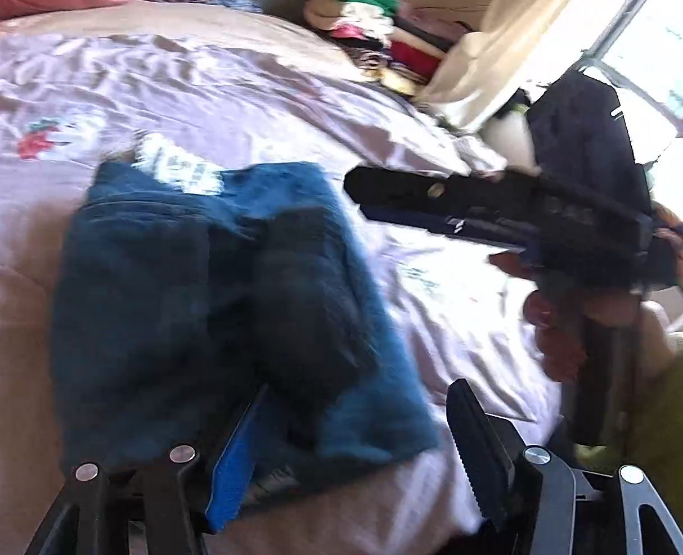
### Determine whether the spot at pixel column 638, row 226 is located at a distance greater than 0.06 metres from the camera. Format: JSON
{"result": true}

